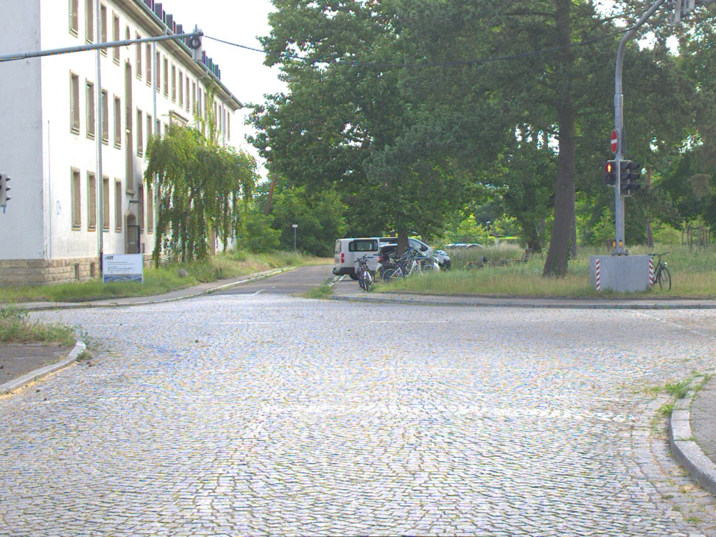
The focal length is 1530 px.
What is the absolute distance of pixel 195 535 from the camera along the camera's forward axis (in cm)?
807

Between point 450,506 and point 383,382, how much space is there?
7429 millimetres

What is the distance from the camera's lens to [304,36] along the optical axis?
5773cm

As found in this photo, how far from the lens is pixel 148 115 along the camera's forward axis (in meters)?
68.5

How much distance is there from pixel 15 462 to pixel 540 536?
179 inches

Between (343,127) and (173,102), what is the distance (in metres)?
21.6

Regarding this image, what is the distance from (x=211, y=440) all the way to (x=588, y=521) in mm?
4124

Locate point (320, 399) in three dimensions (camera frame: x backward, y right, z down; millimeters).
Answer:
(-14810, -366, 1261)

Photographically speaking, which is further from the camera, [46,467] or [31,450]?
[31,450]

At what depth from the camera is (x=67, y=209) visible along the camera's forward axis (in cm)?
5153

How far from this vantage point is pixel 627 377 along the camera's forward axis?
1760 cm

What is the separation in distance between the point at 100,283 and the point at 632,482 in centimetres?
3871

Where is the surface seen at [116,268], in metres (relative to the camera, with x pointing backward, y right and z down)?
(-50.31, -7.91, 0.01)

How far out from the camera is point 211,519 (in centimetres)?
864

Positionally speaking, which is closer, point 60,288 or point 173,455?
point 173,455

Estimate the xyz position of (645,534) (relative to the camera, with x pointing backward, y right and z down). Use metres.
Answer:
(-8.23, 1.55, 1.42)

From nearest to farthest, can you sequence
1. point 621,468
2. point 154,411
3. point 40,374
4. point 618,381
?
point 621,468 → point 154,411 → point 618,381 → point 40,374

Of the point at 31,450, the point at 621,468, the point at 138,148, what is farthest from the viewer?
the point at 138,148

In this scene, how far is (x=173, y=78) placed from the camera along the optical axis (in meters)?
76.8

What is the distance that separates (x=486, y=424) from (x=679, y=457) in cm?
210

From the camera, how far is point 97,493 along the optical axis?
9595 mm

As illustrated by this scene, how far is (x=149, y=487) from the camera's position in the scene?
958 centimetres

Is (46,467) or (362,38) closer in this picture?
(46,467)
